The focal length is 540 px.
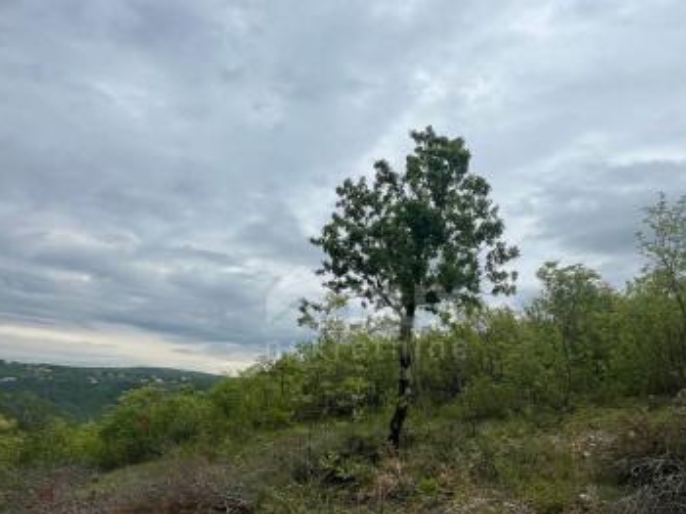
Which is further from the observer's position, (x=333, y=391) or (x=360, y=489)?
(x=333, y=391)

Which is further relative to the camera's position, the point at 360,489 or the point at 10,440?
the point at 10,440

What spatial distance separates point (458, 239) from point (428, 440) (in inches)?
135

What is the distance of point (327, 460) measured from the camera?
7.03 meters

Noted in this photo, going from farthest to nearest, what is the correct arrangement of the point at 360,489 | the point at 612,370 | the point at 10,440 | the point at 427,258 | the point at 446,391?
1. the point at 446,391
2. the point at 612,370
3. the point at 10,440
4. the point at 427,258
5. the point at 360,489

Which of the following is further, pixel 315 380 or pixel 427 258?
pixel 315 380

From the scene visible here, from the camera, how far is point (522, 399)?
40.3 ft

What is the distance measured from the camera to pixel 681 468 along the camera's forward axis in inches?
189

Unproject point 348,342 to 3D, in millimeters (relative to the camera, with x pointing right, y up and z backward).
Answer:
(152, -1853, -11048)

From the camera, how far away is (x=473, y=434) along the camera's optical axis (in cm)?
908

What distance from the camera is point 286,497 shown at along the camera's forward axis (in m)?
5.74

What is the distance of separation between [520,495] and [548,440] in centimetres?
287

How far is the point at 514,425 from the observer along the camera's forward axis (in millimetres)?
10489

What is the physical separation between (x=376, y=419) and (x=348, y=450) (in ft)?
10.1

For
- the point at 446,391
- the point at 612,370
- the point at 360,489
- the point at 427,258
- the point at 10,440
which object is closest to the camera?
the point at 360,489

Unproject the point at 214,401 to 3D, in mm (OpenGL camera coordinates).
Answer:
(-3764, -4385, -15828)

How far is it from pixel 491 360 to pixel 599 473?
8.15 meters

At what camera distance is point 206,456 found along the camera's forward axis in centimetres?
1197

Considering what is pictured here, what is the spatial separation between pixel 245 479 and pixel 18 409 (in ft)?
42.5

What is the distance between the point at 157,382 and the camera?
17202 mm

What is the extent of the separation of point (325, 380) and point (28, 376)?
41.5 meters

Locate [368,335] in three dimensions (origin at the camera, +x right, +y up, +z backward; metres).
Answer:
(0.53, -1.60, -10.48)

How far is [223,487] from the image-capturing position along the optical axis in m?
7.26
